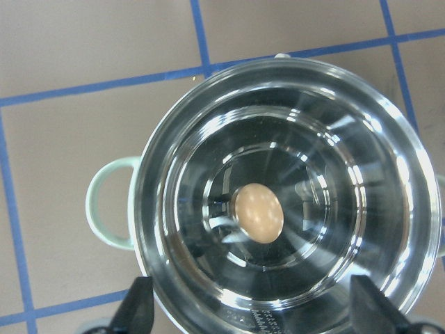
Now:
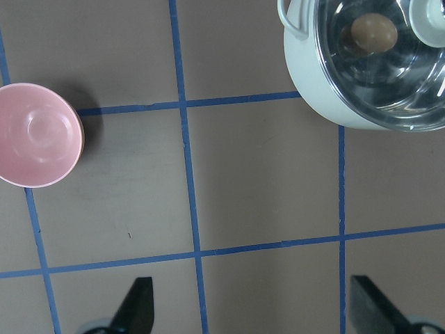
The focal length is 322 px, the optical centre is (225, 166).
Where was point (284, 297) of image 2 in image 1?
out of view
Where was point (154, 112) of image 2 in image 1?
out of view
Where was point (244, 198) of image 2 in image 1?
out of view
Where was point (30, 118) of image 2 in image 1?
out of view
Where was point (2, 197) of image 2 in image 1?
out of view
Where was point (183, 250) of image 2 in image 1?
out of view
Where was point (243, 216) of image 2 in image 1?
out of view
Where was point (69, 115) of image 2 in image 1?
out of view
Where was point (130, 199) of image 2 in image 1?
out of view
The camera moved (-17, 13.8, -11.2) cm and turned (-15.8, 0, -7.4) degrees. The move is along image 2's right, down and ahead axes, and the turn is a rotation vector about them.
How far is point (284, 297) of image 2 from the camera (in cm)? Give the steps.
Same point in image 1: out of view, so can't triangulate
Depth by eye ≈ 54.4 cm
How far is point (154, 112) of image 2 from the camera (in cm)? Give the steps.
Same point in image 1: out of view, so can't triangulate
Depth by eye ≈ 47.1 cm
